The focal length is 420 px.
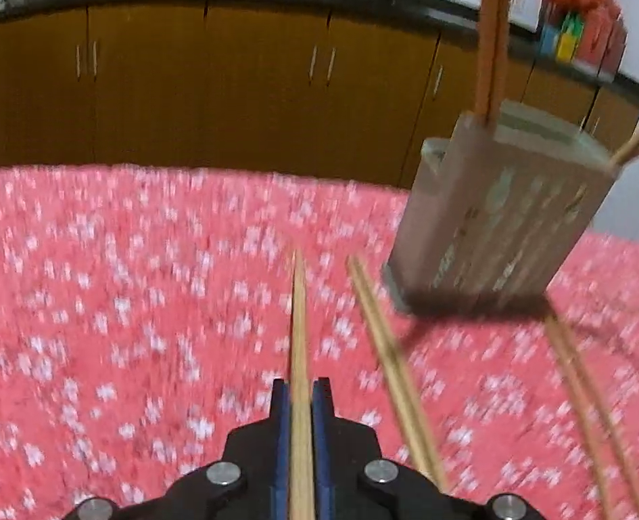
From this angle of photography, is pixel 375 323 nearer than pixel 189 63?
Yes

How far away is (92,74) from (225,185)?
110.5 centimetres

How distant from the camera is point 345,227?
1.153 feet

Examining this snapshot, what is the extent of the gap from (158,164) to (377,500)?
1.463 metres

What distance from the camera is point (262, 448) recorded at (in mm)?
80

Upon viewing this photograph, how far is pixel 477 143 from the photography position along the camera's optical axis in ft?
0.654

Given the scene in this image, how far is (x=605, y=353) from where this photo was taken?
0.293m

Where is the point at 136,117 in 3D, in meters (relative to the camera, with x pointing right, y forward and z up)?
(-0.597, 1.228, 0.482)

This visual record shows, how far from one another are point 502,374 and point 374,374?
0.310 ft

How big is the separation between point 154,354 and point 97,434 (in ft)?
0.195

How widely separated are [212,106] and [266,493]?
1359 mm

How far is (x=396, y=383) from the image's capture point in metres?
0.234

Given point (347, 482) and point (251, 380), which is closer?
point (347, 482)

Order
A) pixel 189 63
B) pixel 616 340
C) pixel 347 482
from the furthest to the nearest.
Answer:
1. pixel 189 63
2. pixel 616 340
3. pixel 347 482

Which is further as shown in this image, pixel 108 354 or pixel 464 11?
pixel 464 11

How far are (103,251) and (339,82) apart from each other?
118.1 cm

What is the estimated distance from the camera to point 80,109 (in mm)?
1160

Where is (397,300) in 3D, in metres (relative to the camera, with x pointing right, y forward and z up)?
(0.055, 0.287, -0.028)

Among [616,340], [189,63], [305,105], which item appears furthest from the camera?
[305,105]

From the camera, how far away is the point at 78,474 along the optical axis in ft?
0.506

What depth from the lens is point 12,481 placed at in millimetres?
139

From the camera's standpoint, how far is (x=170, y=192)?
13.64 inches

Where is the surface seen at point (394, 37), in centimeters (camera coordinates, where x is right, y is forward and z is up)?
(24.9, 120.3, 72.6)
